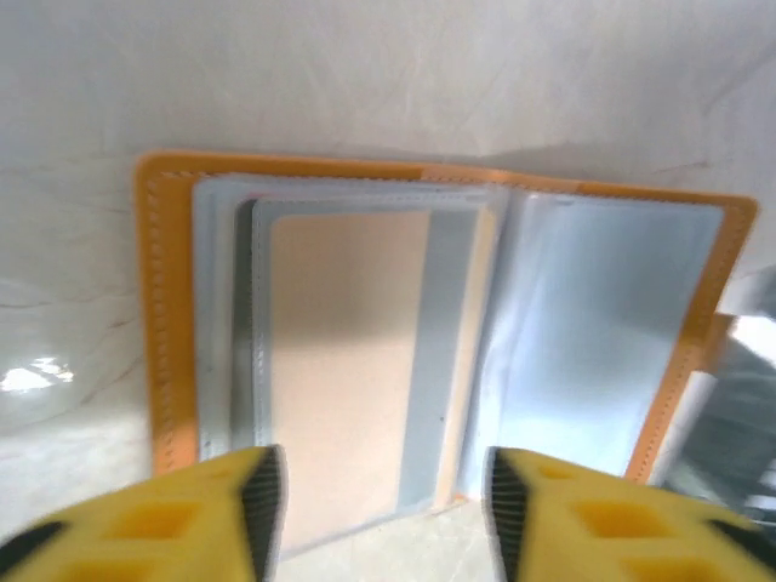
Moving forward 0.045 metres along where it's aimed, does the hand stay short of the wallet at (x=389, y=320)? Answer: No.
